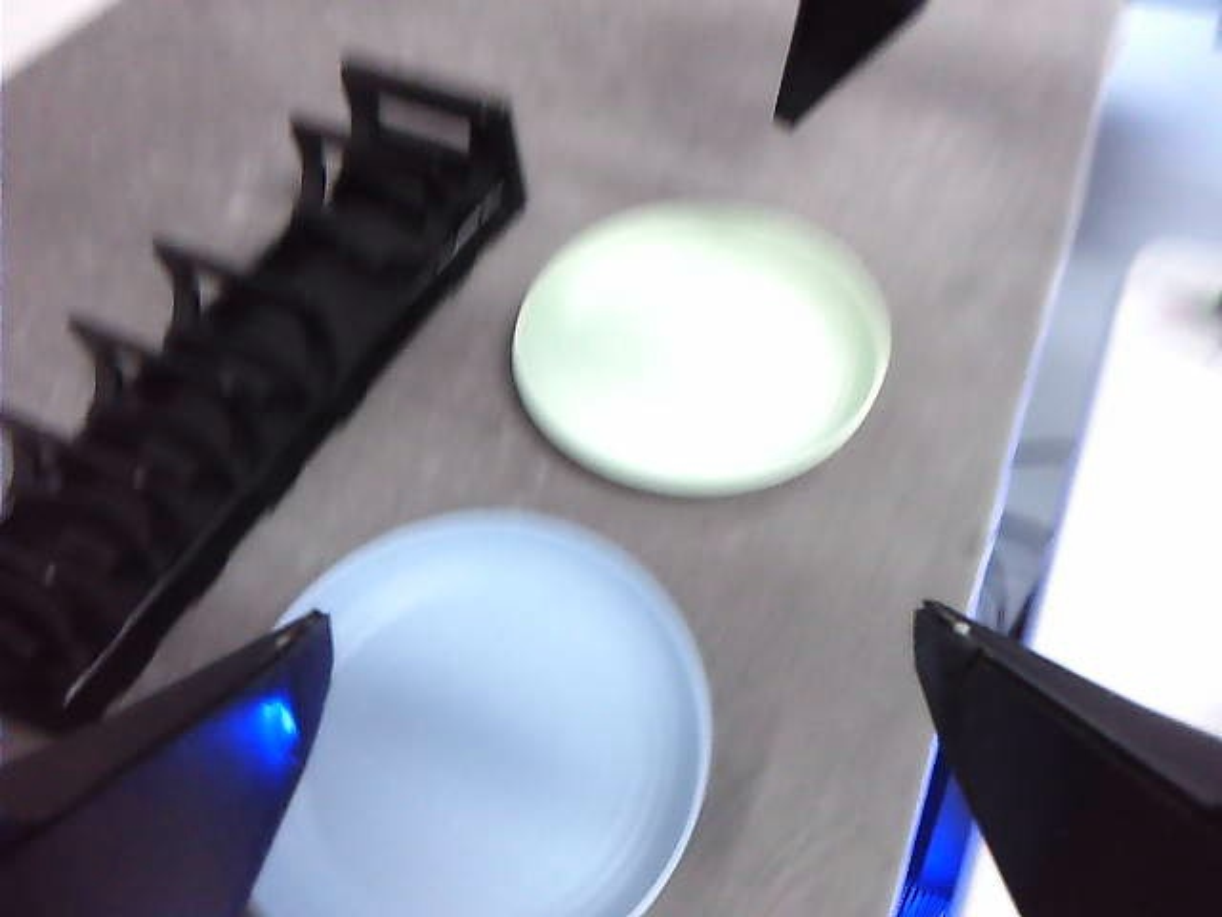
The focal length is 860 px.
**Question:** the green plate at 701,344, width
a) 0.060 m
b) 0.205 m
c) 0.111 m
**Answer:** b)

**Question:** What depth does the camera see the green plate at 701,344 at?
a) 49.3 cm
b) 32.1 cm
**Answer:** a)

